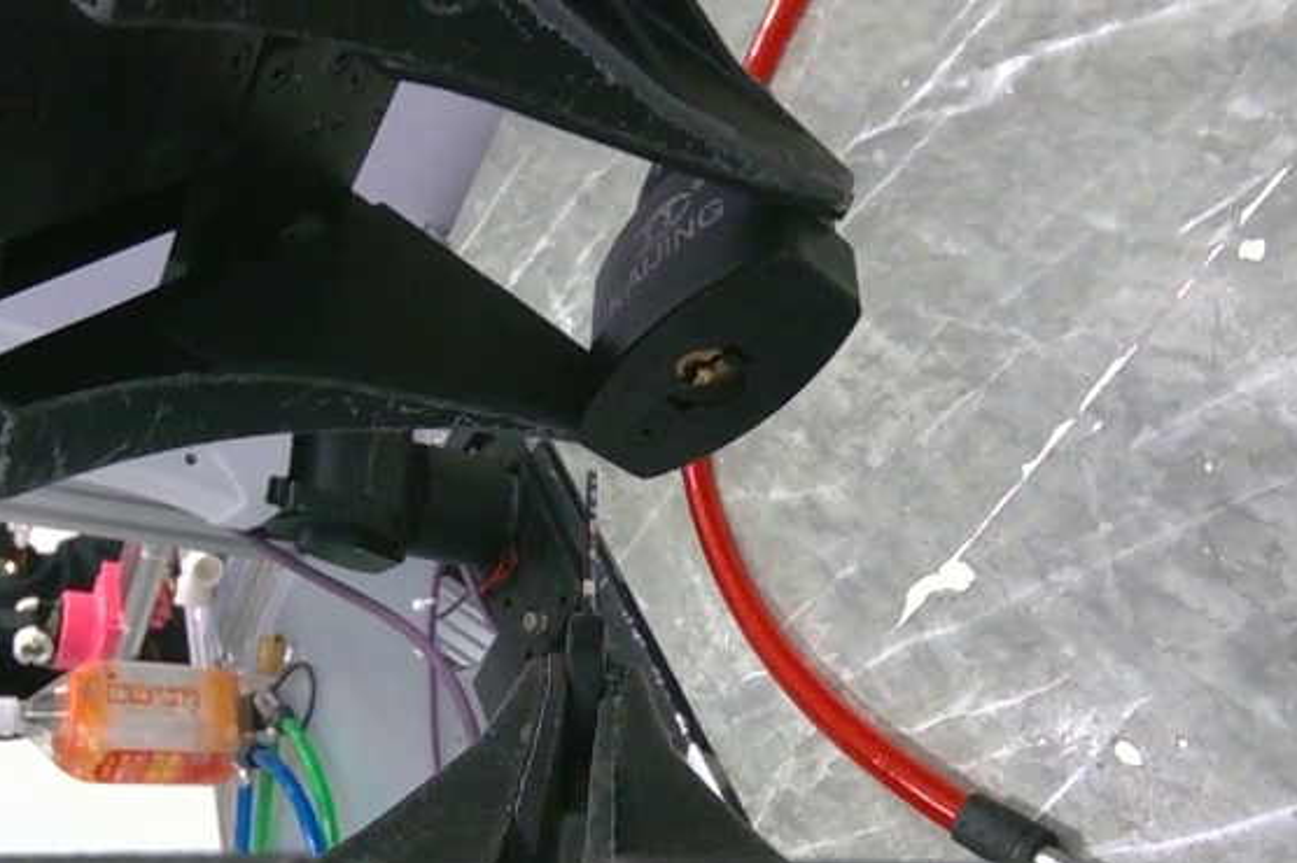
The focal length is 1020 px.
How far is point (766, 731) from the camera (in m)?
0.397
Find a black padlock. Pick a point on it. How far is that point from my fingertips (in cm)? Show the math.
Where the fingertips would meet: pixel (590, 682), depth ~ 14.9 cm
Black padlock: pixel (724, 309), depth ~ 16.7 cm
Forward = object depth - fingertip depth = 16.7 - 14.9 = 1.8 cm
Right of the fingertips ~ 2.1 cm
Down from the fingertips ~ -5.9 cm
Total distance = sqrt(forward**2 + right**2 + down**2) = sqrt(1.8**2 + 2.1**2 + (-5.9)**2) = 6.5 cm
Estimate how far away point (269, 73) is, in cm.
15.4
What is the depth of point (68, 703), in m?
0.846
